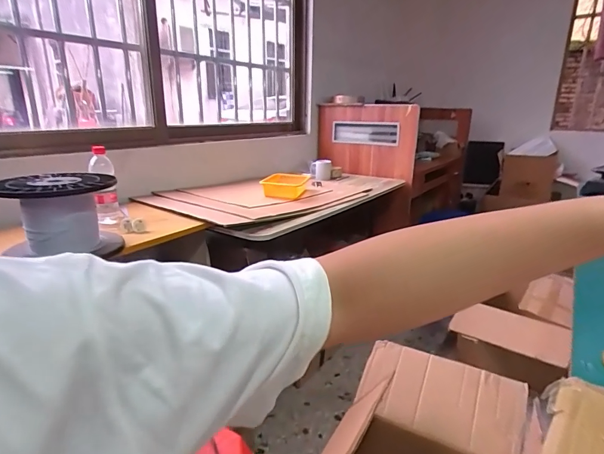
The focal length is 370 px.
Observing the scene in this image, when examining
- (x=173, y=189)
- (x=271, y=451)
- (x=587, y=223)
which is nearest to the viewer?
(x=587, y=223)

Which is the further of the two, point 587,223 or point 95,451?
point 587,223

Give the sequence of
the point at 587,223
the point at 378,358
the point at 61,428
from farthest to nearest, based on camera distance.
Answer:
the point at 378,358 → the point at 587,223 → the point at 61,428

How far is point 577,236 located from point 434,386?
2.823 ft

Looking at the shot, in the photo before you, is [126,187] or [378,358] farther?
[126,187]

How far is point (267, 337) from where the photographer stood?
25.9 cm

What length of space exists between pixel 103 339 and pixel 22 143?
4.141 feet

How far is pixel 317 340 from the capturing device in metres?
0.284

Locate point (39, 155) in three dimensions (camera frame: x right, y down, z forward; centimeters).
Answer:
(-81.0, -22.2, 115.4)

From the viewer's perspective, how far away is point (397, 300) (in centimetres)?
30.9

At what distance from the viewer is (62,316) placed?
0.193 m

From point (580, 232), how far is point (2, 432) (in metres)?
0.356

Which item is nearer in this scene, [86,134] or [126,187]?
[86,134]

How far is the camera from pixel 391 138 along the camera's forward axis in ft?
7.191

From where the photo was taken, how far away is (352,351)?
5.933ft

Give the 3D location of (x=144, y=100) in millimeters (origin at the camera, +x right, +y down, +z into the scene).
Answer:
(-812, -652, 1922)

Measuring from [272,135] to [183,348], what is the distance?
1944 millimetres

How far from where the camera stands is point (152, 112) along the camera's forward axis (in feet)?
6.361

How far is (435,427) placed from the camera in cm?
93.1

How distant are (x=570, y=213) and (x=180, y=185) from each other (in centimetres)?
152.1

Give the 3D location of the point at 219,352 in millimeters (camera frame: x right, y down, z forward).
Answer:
(-53, 81, 241)

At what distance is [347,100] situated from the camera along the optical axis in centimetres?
225.4

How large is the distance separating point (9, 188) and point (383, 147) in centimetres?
188.4
